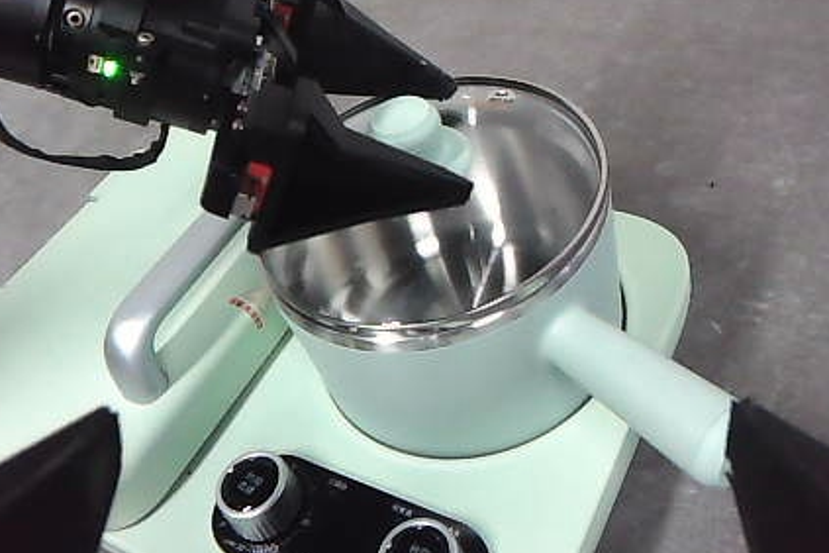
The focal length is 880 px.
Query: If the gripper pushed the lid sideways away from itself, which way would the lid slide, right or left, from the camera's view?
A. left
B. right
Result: B. right
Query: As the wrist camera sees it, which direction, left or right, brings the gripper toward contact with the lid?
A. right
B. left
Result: A. right
